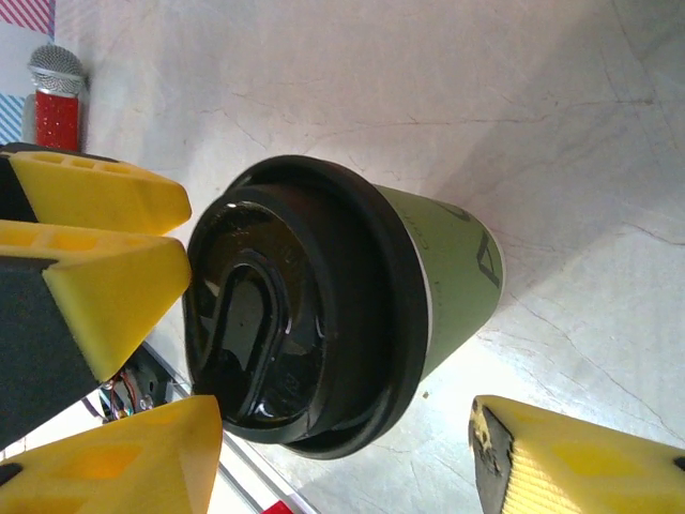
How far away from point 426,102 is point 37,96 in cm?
44.0

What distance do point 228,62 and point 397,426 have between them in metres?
0.271

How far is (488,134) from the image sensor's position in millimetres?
190

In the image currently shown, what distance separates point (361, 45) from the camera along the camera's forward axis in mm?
231

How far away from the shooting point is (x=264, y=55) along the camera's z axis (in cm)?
28.0

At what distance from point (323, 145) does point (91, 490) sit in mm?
222

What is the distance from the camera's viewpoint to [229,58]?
0.303m

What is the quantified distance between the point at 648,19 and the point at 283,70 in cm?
19.2

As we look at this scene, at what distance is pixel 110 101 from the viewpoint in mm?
430

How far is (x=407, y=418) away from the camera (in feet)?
0.756

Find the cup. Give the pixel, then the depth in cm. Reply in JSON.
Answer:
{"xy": [450, 267], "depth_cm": 13.0}

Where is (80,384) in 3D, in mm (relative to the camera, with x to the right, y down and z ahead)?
(-66, 33, 107)

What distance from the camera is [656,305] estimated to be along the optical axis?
15.6 cm

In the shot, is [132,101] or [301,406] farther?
[132,101]

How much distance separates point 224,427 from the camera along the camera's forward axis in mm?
119

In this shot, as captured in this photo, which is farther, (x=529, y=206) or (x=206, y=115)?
(x=206, y=115)

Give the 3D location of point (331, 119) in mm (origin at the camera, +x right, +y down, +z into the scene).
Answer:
(-4, -82, 248)

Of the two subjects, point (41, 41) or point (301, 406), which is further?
point (41, 41)
